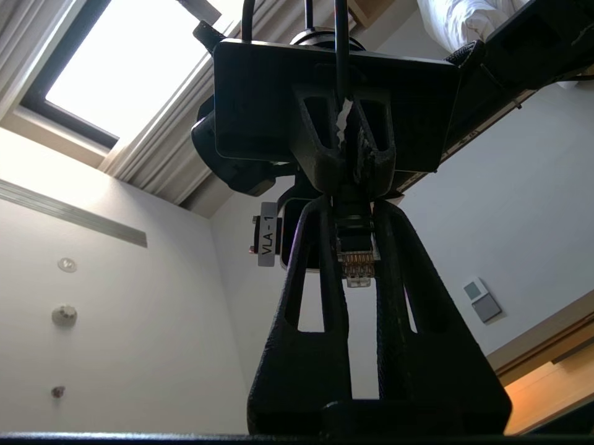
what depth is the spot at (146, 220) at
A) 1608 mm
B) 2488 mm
B)
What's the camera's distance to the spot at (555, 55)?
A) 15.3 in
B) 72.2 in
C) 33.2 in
A)
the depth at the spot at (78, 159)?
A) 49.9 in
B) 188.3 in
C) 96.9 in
C)
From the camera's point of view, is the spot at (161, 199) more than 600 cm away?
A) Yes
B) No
B)
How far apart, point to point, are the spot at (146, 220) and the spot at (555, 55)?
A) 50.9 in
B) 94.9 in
B)
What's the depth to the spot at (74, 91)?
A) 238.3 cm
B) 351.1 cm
A)
